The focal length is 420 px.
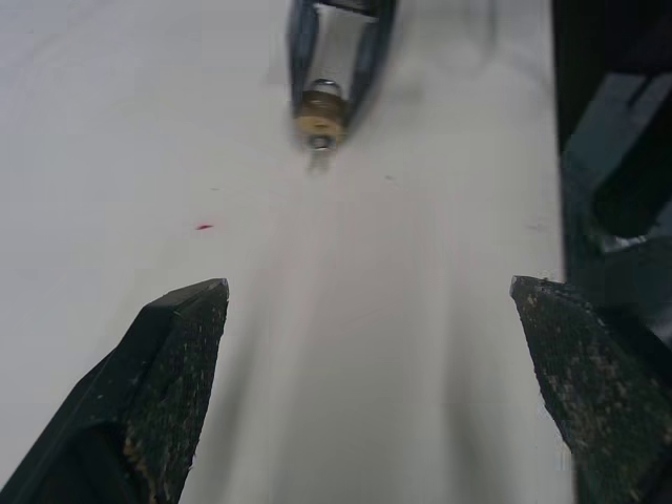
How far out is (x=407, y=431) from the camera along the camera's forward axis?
139 mm

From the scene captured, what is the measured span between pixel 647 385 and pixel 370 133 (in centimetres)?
19.3

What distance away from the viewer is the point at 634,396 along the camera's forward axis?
6.2cm

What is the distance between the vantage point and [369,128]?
9.16 inches

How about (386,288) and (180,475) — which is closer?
(180,475)

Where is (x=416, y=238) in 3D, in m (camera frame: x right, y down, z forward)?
(0.036, -0.007, 0.186)

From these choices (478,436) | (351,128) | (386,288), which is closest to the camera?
(478,436)

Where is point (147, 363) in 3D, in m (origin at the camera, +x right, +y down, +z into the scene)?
(-0.029, 0.017, 0.064)

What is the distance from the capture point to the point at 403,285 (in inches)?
6.79

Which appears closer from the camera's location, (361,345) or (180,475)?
(180,475)

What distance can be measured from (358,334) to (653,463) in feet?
0.350

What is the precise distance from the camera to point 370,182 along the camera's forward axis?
20.9 cm

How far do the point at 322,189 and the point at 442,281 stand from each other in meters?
0.076

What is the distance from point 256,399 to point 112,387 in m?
0.093

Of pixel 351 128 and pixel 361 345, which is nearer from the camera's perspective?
pixel 361 345

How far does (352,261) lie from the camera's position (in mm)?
181

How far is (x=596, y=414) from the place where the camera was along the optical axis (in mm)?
70

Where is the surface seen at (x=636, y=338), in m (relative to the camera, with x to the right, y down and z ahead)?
(0.049, 0.014, 0.067)

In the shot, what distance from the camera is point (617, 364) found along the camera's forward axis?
0.066m

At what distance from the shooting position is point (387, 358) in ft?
0.507

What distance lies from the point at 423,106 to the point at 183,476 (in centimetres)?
22.3

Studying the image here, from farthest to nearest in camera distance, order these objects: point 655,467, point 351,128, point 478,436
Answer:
point 351,128 → point 478,436 → point 655,467

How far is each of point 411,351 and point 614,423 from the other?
9.1 centimetres
